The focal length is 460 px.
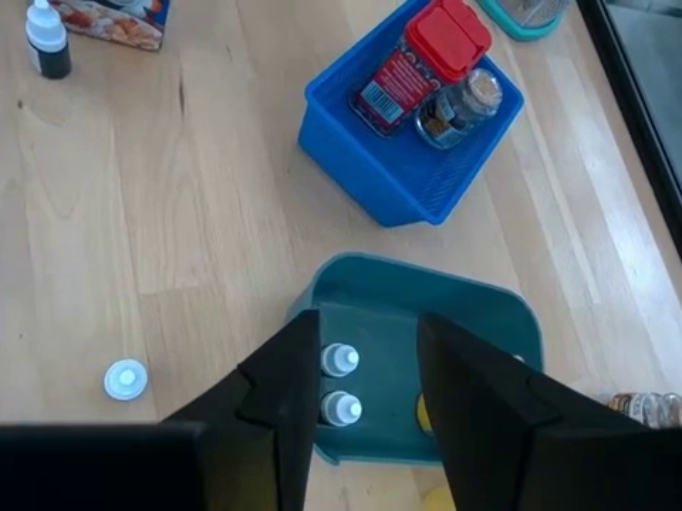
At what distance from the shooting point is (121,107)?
27.2 cm

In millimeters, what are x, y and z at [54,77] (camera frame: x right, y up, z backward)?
(-163, 102, -257)

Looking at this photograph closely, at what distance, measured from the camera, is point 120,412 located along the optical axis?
227 millimetres

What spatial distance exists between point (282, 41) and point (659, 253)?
42.3 centimetres

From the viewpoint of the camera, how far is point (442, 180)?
328 mm

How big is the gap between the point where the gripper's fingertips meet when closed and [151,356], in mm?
173

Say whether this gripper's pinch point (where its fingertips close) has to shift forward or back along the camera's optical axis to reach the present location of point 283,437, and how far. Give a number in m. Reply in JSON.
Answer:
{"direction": "back", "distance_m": 0.047}

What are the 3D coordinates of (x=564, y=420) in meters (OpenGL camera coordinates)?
(0.029, -0.021, -0.060)

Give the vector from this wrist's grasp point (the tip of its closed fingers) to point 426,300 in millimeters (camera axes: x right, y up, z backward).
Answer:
(46, -10, -186)

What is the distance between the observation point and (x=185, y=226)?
0.268m

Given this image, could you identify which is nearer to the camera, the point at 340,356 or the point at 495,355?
the point at 495,355

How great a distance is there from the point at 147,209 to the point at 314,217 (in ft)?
0.343

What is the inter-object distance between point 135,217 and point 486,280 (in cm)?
25.4

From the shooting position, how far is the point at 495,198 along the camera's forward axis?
39.1cm

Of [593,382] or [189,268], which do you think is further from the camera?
[593,382]

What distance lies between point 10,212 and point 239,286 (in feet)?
0.404

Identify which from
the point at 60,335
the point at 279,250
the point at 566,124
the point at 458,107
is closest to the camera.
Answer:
the point at 60,335

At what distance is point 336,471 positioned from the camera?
26.6cm

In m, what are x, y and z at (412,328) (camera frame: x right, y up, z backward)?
(0.048, -0.049, -0.314)

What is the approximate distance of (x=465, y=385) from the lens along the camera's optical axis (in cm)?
7.8

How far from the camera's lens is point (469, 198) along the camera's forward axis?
37.8 centimetres

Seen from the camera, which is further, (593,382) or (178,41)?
(593,382)

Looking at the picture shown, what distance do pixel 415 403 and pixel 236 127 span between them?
21.5 cm

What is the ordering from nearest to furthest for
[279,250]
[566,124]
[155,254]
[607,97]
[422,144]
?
[155,254] → [279,250] → [422,144] → [566,124] → [607,97]

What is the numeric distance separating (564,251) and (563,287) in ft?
0.113

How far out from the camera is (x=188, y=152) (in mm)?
282

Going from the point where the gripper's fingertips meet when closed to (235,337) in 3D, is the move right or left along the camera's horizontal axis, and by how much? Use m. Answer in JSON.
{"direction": "left", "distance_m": 0.069}
